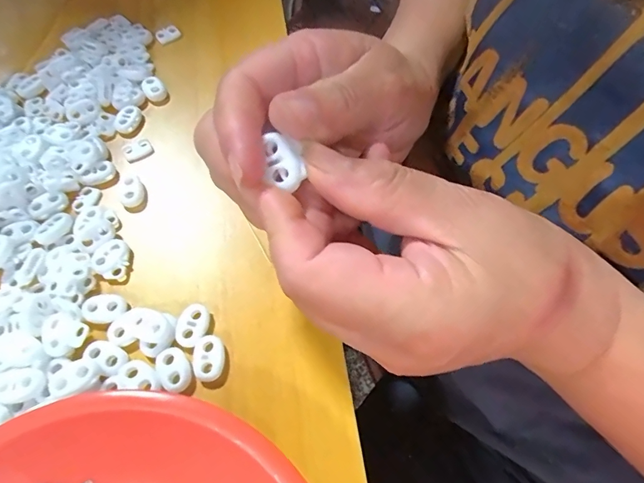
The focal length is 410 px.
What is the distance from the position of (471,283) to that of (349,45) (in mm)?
108

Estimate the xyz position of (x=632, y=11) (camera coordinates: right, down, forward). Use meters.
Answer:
(0.117, -0.087, 0.155)

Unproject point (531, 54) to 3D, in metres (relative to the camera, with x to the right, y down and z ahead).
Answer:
(0.093, -0.083, 0.183)

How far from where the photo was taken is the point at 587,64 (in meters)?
0.168

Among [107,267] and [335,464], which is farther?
[107,267]

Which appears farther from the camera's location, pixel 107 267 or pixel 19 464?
pixel 107 267

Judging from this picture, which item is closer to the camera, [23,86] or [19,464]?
[19,464]

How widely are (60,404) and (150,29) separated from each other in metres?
0.284

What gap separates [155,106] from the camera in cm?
29.2

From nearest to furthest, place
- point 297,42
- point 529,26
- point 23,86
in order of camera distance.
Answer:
1. point 297,42
2. point 529,26
3. point 23,86

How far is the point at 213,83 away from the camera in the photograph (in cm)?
33.4

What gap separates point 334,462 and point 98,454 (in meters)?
0.103

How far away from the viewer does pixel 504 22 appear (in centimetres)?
18.9

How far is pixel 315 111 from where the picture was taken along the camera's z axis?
0.141 metres

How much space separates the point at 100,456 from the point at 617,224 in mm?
230

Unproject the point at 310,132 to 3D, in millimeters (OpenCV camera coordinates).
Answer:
(-4, -37, 139)

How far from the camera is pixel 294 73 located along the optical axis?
0.153 m

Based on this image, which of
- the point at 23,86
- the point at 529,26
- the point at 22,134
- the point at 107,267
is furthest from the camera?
the point at 23,86

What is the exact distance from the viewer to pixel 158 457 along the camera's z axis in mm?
180

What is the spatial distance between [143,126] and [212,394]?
188 mm

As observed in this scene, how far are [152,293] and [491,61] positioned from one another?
234 millimetres

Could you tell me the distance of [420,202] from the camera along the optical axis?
0.129m

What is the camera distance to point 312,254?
0.119 meters
